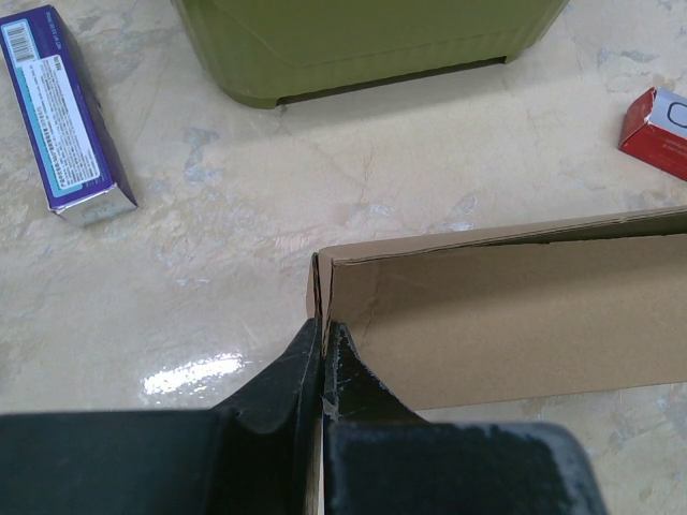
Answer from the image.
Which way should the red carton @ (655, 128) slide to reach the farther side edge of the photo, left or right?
Left
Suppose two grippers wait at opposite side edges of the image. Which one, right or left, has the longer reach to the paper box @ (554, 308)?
Left
